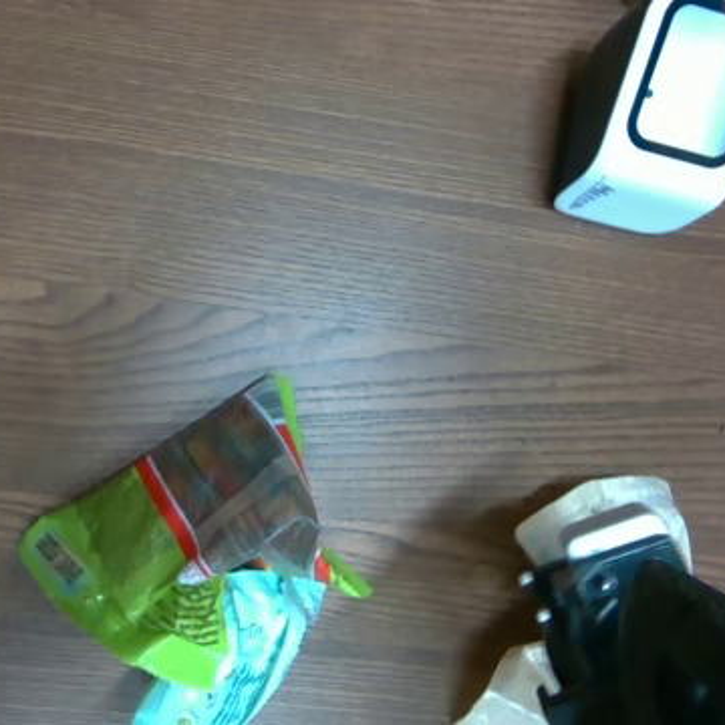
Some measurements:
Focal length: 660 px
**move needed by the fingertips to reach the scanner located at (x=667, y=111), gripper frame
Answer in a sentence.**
It needs 229 mm right, 39 mm up and 327 mm forward.

